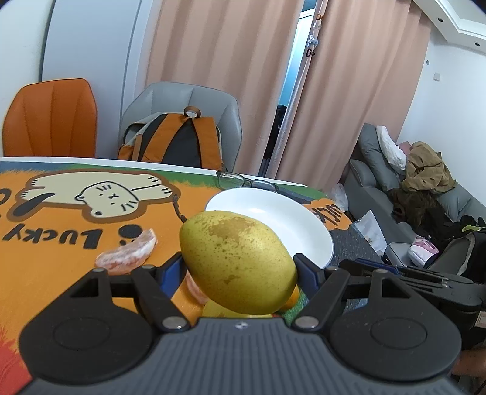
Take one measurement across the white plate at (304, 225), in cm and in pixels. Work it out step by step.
True size ≈ 20.4 cm
Edge pixels: (223, 191), (333, 250)
Apparent size = √((333 - 223)² + (250 - 191)²) = 125 px
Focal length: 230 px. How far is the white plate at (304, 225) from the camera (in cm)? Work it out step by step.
Distance = focal length × true size / apparent size = 230 × 20.4 / 125 = 37.5 cm
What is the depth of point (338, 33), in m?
1.234
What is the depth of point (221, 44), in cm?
120.8
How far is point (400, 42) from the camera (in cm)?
132.9
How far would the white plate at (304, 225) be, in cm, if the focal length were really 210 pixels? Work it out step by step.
Distance = focal length × true size / apparent size = 210 × 20.4 / 125 = 34.3 cm
